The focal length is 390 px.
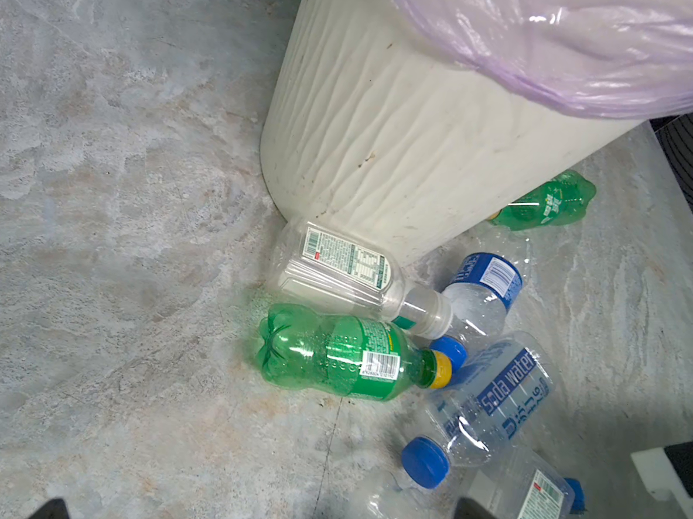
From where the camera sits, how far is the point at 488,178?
0.28m

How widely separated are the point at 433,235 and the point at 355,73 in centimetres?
14.9

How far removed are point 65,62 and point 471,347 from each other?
0.45 meters

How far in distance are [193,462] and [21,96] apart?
0.33 m

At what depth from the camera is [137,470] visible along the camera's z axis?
24.0 centimetres

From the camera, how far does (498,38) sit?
204 mm

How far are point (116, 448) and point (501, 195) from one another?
0.32 meters

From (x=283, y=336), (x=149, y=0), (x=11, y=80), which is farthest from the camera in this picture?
(x=149, y=0)

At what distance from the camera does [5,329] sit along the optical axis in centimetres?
23.2

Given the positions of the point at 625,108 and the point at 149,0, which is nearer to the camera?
the point at 625,108

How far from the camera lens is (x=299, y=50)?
0.976ft

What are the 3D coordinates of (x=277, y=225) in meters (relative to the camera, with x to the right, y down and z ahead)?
(-0.069, -0.030, 0.380)

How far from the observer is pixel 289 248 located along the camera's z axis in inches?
12.46

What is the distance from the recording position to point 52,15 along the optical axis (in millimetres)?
352

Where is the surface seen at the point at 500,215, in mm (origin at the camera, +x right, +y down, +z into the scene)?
(164, -43, 494)

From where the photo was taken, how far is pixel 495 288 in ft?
1.30

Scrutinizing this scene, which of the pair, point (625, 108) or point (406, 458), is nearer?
point (625, 108)

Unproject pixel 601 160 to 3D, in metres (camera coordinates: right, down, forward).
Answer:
(0.370, -0.136, 0.706)

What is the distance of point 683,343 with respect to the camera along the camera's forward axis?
1.964 feet

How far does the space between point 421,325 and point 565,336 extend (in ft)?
0.74

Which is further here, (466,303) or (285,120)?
(466,303)

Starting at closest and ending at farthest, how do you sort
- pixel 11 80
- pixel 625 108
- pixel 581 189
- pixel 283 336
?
pixel 625 108, pixel 283 336, pixel 11 80, pixel 581 189

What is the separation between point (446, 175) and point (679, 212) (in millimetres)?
636
